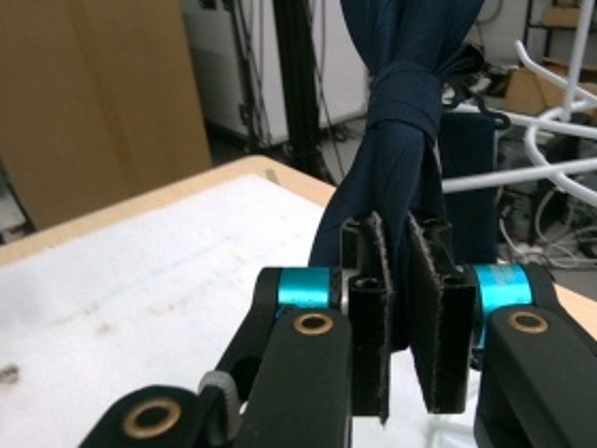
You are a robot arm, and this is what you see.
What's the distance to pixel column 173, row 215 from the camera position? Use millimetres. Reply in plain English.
From the lens, pixel column 173, row 215 is about 576 mm away.
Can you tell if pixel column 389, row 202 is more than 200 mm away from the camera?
No
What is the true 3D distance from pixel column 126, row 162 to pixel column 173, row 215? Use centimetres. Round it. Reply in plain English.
A straight line from pixel column 126, row 162 to pixel column 173, row 215 would be 154 cm long.
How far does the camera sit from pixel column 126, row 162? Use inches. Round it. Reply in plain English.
Pixel column 126, row 162 is at a depth of 78 in.
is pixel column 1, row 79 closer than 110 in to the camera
Yes
